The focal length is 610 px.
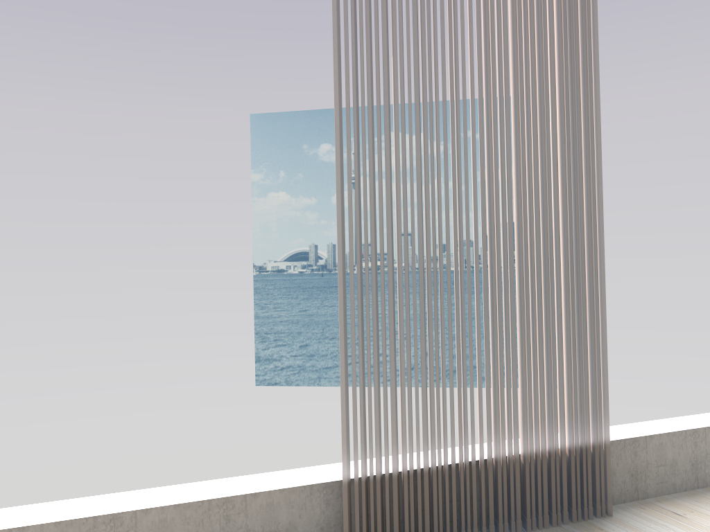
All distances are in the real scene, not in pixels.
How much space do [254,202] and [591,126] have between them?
3158 centimetres

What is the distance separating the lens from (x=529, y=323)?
2272 millimetres

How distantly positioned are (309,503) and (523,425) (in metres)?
0.83

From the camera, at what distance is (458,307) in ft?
7.12

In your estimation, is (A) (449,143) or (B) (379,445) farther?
(A) (449,143)

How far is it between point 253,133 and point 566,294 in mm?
32354

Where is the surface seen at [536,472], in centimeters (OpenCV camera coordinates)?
(68, 77, 230)

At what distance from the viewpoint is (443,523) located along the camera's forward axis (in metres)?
2.22

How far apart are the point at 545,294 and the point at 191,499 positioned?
4.71 ft

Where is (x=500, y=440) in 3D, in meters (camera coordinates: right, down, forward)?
(0.54, 0.64, 2.27)

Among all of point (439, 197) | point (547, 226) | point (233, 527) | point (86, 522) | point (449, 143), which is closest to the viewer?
point (86, 522)

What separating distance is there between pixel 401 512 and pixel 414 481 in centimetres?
12

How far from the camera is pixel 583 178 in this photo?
2428mm

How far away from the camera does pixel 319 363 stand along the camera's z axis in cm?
3248

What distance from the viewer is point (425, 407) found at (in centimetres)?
212

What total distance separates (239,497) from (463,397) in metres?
0.84

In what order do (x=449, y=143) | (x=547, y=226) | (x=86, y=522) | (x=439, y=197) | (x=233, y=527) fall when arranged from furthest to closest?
(x=449, y=143) > (x=547, y=226) > (x=439, y=197) > (x=233, y=527) > (x=86, y=522)

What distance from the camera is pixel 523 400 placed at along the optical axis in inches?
89.0

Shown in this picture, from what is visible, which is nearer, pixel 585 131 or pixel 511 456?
pixel 511 456

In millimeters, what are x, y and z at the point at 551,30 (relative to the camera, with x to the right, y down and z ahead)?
(748, -896, 2340)

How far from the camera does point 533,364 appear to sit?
2.30m

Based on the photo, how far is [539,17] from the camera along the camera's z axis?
232 centimetres

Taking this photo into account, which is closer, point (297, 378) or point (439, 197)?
point (439, 197)
